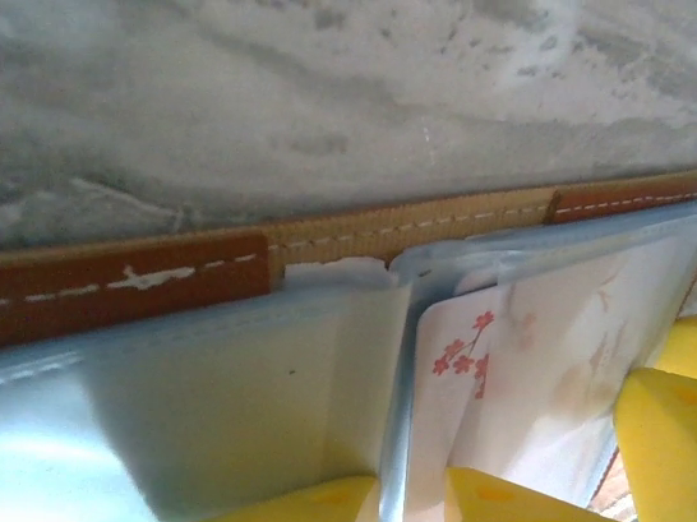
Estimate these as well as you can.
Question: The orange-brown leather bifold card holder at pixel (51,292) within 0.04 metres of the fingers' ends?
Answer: No.

